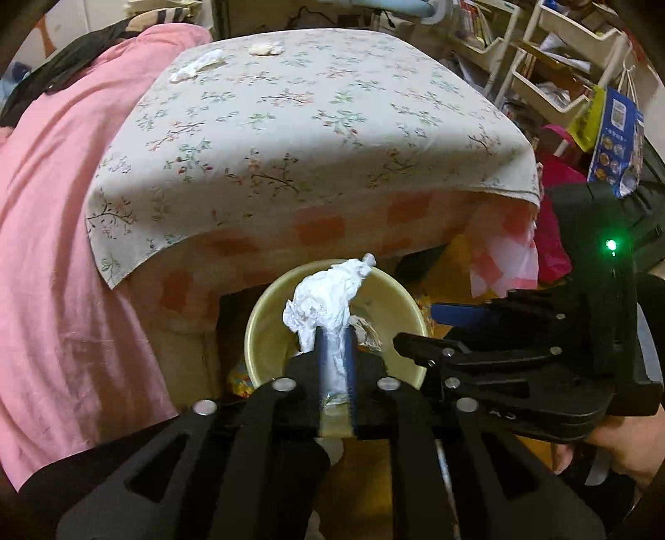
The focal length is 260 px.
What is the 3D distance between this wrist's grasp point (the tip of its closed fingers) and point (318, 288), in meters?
0.027

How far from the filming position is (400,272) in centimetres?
61.7

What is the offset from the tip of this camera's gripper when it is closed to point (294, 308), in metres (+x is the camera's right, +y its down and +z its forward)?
(-0.020, -0.015, 0.008)

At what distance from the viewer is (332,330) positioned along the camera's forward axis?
0.401 feet

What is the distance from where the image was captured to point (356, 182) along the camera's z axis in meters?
0.240

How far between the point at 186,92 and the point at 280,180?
0.654 feet

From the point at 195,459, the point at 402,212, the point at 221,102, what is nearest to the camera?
the point at 195,459

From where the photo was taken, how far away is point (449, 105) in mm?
230

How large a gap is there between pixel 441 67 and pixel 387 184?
1.015 ft

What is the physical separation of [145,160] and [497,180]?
0.383 meters

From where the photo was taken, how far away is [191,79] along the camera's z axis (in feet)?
0.816

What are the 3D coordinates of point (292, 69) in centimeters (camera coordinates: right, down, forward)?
(-4.9, -26.5, 25.8)

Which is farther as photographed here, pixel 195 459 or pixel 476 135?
pixel 476 135

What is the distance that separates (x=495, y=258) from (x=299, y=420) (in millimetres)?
437

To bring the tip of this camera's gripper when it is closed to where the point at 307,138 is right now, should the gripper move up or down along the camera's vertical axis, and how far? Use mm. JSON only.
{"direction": "up", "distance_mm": 144}

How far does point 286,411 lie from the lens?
7.1 centimetres

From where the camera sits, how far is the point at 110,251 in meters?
0.170

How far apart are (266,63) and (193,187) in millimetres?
239

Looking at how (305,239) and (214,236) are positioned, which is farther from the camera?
(305,239)

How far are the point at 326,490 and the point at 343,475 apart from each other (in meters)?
0.050

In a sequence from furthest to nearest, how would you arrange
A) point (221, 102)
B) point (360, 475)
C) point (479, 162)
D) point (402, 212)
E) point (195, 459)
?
1. point (360, 475)
2. point (402, 212)
3. point (479, 162)
4. point (221, 102)
5. point (195, 459)

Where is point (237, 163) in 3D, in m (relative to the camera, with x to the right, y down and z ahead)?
(-0.076, -0.088, 0.189)

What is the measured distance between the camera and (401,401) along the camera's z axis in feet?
0.232

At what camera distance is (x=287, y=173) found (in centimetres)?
21.0

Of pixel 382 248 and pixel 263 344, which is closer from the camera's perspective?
pixel 263 344

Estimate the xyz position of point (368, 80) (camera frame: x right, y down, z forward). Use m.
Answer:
(0.046, -0.229, 0.245)

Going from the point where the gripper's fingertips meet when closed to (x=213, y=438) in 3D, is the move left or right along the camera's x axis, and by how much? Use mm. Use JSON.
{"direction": "left", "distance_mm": 33}
